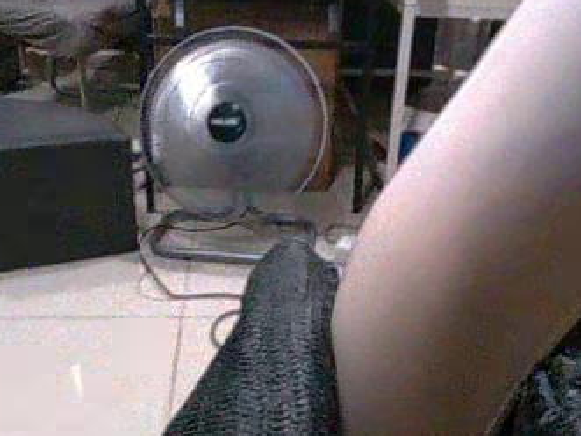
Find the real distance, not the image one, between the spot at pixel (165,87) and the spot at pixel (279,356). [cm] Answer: Estimated: 148.0 centimetres.
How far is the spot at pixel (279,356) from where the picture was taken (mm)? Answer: It's 68 millimetres away.
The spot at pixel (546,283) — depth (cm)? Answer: That's 6.1 centimetres.
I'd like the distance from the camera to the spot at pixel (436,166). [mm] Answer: About 66 millimetres.
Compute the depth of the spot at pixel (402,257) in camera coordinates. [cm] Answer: The camera is 6.6 centimetres from the spot at pixel (402,257).
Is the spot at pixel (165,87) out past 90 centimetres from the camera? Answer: Yes.
